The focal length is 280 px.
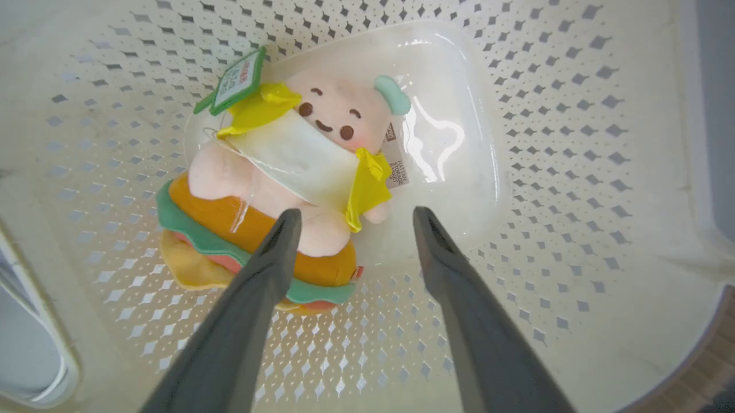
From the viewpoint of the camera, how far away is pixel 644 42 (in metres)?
0.091

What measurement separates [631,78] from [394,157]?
149 millimetres

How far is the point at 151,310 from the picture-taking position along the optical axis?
0.573ft

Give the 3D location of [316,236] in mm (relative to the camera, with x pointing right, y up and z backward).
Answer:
(-27, -21, -161)

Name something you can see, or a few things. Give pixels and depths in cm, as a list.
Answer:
- plush laundry (299, 155): 16.0 cm
- cream basket (574, 143): 13.9 cm

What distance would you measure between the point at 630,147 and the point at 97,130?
27.8 centimetres

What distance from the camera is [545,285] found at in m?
0.164

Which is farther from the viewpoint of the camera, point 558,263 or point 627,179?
point 558,263

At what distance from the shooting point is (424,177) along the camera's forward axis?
0.753ft

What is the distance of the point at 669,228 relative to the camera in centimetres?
9.9

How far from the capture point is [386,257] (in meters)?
0.249

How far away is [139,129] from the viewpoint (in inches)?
7.44

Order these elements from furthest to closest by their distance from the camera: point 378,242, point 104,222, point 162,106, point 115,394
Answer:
point 378,242
point 162,106
point 104,222
point 115,394

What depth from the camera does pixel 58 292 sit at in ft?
0.459

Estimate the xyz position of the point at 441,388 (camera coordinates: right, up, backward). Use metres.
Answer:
(0.042, -0.101, -0.146)

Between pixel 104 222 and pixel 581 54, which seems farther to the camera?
pixel 104 222

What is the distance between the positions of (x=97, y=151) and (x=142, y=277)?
84mm

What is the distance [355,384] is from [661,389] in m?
0.137
